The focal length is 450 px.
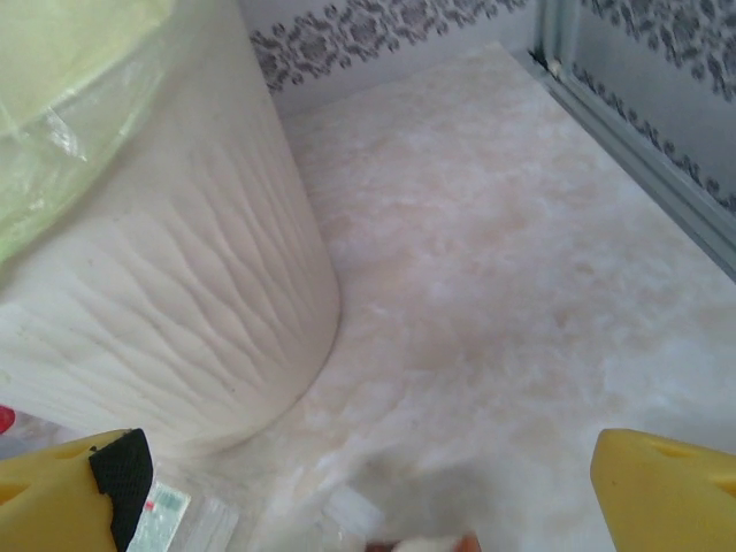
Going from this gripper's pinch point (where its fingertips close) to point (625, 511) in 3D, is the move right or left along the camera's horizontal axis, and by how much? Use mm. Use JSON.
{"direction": "right", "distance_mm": 47}

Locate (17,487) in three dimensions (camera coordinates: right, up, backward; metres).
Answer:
(-0.054, -0.032, -0.069)

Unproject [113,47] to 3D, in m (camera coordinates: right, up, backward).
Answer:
(-0.081, 0.074, -0.143)

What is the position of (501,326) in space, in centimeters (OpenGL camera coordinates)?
(9.6, -3.2, -32.6)

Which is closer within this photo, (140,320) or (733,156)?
(140,320)

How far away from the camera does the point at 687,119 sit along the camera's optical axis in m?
0.401

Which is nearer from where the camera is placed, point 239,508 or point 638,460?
point 638,460

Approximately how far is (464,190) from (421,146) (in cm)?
8.3

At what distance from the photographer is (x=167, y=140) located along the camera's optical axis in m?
0.171

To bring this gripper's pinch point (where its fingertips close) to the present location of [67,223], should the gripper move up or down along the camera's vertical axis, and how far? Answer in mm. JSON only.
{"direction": "up", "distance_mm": 55}

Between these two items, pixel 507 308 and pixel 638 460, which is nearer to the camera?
pixel 638 460

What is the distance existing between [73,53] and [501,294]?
29.1 centimetres

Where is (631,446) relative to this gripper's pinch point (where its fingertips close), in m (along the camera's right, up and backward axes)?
(0.047, 0.005, 0.012)

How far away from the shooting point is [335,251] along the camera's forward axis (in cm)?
40.8

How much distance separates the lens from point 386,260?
38.7 cm

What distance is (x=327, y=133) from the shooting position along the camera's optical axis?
52.1cm

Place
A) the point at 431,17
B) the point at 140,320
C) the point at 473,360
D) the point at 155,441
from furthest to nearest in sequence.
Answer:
1. the point at 431,17
2. the point at 473,360
3. the point at 155,441
4. the point at 140,320

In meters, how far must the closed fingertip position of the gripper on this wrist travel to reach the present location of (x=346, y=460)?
0.216

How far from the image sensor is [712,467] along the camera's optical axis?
2.84 inches

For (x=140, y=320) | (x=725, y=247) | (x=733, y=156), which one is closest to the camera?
(x=140, y=320)

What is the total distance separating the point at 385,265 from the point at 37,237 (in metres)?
0.267

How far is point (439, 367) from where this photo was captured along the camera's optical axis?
0.317m

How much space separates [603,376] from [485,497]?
10.7 cm

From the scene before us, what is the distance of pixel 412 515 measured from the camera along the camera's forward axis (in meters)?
0.265

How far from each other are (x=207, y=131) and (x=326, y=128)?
36.4 centimetres

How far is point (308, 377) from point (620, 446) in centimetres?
26.1

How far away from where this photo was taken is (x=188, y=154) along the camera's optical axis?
0.594ft
